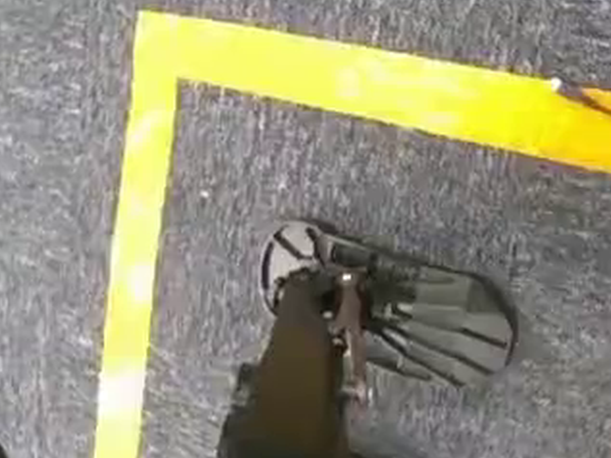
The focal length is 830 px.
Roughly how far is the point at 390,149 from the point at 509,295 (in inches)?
6.20

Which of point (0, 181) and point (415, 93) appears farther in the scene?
point (0, 181)

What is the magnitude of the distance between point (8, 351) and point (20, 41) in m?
0.37

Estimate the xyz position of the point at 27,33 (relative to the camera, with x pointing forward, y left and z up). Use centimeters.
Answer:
(89.9, 29.7, 21.2)

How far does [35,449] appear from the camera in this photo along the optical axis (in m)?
1.03

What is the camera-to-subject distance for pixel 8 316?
1.00 m

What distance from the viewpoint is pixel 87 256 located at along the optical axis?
0.92m

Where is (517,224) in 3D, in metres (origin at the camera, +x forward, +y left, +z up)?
(0.653, -0.171, 0.004)

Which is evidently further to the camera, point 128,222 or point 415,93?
point 128,222

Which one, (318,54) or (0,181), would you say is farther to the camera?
(0,181)

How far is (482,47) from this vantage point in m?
0.64

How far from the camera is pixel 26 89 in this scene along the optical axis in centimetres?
91.6

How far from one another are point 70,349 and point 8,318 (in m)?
0.10

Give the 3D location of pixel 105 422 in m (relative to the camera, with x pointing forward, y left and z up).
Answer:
(0.951, 0.221, -0.214)

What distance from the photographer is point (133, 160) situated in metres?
0.85

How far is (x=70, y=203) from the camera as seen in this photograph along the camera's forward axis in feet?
3.00

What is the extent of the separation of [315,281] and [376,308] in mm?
70

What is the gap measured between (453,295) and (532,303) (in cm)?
6.4

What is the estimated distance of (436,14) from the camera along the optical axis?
655 millimetres

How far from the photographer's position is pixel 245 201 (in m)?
0.79

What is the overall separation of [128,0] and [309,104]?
23.1 centimetres
